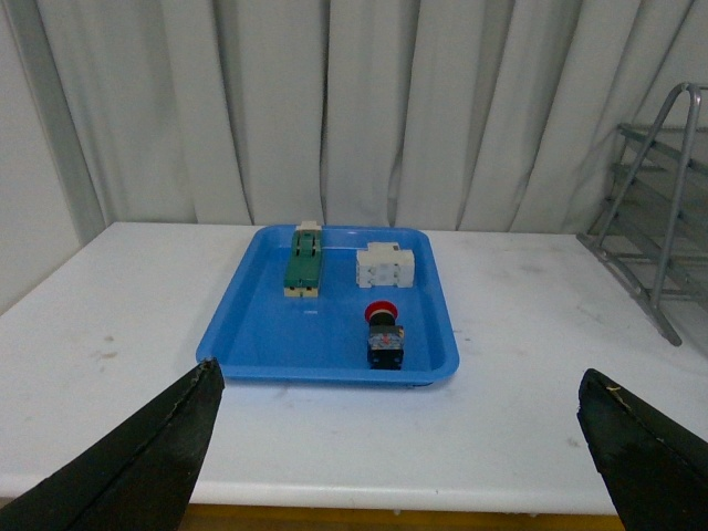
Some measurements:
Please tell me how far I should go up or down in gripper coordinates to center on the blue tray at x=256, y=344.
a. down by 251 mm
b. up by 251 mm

a

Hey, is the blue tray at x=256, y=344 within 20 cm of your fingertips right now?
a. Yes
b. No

b

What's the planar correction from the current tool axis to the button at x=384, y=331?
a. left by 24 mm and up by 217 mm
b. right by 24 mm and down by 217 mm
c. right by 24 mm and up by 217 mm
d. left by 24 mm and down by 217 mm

b

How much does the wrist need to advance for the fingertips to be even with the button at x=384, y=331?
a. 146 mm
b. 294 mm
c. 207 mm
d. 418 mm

b

